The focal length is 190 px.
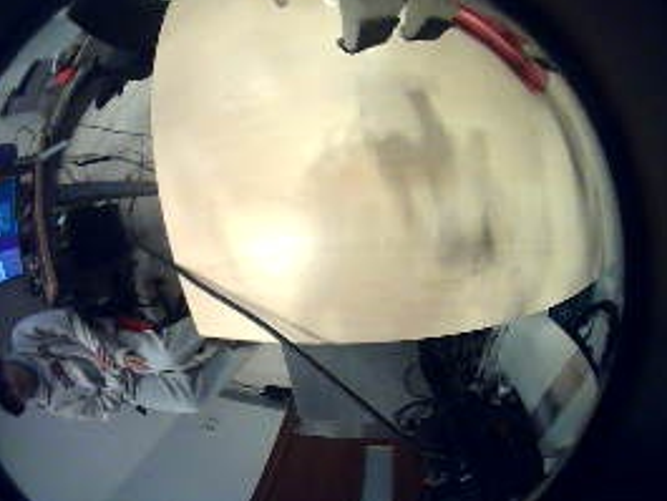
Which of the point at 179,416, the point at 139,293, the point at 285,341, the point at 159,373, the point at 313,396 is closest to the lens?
the point at 285,341

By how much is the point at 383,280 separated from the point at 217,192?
15.9cm

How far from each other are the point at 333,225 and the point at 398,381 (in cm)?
42.0

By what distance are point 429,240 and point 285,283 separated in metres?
0.121

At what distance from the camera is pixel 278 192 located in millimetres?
140

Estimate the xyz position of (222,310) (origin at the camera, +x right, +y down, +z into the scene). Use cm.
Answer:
(-11.3, 6.3, 16.5)

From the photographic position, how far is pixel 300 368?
36.9 centimetres

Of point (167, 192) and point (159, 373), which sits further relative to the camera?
point (159, 373)

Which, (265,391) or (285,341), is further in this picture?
(265,391)

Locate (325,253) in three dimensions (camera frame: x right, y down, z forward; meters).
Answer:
(-0.006, 0.002, 0.149)

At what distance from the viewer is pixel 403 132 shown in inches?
5.00

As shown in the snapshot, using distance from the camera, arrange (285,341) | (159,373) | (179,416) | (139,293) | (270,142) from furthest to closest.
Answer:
(139,293) → (179,416) → (159,373) → (285,341) → (270,142)

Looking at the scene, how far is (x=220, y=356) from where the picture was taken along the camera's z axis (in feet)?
2.274

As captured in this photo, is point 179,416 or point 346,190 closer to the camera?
point 346,190

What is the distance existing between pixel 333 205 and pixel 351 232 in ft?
0.080

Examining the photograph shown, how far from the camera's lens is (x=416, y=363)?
0.356 meters

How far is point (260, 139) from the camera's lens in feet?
0.429

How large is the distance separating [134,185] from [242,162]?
102.5 cm

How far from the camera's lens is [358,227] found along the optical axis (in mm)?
144

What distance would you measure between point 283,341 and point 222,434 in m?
1.470

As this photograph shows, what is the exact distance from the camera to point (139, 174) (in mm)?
848

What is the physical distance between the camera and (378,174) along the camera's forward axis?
0.443 feet

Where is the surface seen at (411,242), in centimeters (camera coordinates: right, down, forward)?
(6.0, -0.6, 14.5)
